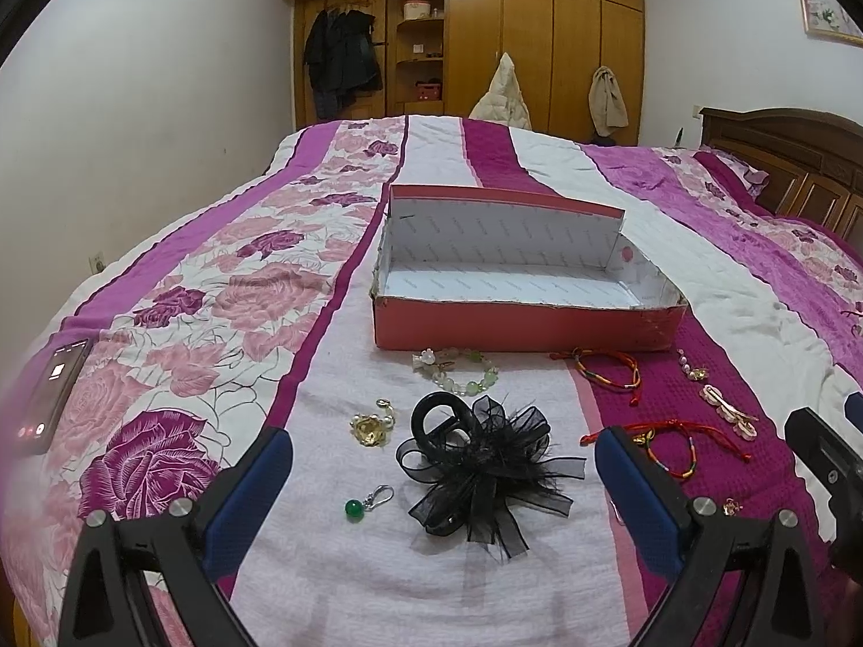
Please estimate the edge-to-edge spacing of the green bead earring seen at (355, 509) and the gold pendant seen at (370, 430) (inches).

1.2 inches.

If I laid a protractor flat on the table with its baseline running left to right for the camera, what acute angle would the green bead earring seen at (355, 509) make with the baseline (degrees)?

43°.

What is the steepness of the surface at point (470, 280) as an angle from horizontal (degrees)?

3°.

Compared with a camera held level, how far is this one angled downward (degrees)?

36°.

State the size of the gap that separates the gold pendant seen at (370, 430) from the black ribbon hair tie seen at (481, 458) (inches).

0.4 inches.

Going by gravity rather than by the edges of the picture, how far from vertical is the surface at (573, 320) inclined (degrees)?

2°.

